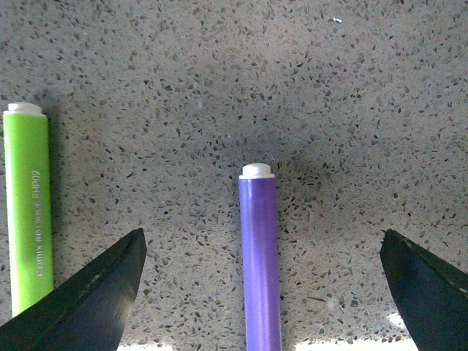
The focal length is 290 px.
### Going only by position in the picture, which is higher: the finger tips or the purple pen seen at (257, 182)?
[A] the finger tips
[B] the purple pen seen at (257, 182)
[B] the purple pen seen at (257, 182)

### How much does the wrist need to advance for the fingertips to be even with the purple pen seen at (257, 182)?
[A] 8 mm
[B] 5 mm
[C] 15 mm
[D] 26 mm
[D] 26 mm

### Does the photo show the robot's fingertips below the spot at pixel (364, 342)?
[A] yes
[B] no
[B] no

